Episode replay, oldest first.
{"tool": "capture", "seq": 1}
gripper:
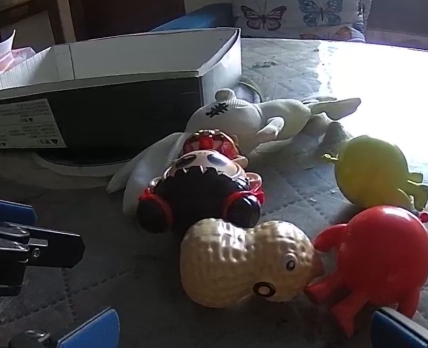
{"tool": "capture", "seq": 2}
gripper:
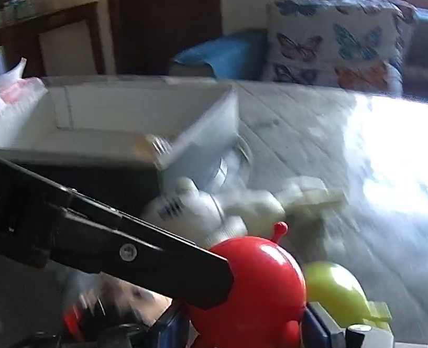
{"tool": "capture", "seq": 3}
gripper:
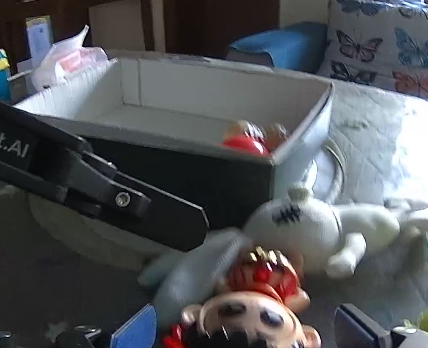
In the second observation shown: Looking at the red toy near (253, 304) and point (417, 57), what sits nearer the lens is the red toy near (253, 304).
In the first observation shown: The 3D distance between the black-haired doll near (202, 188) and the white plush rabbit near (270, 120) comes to eleven centimetres.
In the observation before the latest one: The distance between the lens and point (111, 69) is two hundred seventy-one centimetres.
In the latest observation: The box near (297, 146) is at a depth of twenty-eight centimetres.
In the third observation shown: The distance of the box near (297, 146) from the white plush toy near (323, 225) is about seven centimetres.
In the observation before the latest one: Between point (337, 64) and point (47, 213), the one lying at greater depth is point (337, 64).
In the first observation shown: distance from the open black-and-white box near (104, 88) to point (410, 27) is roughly one hundred eighty centimetres
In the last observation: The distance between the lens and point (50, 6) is two hundred five centimetres.
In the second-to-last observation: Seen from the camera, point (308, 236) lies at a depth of thirty centimetres.
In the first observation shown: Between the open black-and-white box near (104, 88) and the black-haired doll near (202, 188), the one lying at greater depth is the open black-and-white box.
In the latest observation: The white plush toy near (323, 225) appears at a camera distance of twenty-three centimetres.
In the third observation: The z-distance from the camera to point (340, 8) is one hundred fifty-six centimetres.
